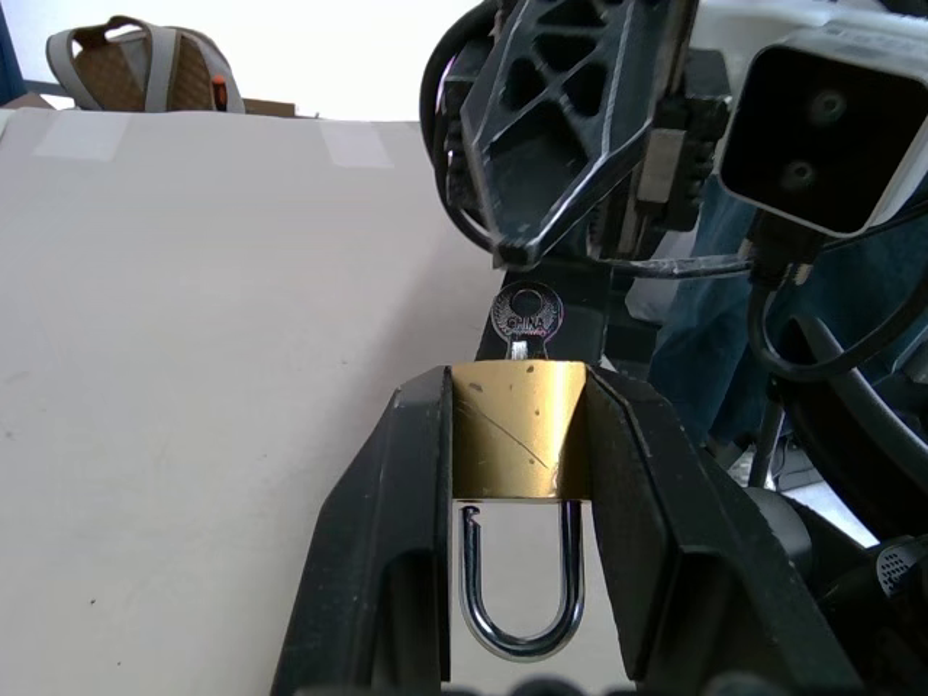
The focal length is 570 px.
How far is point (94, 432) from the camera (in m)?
0.246
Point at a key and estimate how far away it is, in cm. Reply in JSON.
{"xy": [524, 316], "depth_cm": 12.4}
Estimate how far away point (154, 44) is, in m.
1.043
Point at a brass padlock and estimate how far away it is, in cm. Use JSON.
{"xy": [518, 431], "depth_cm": 9.2}
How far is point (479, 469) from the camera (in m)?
0.092
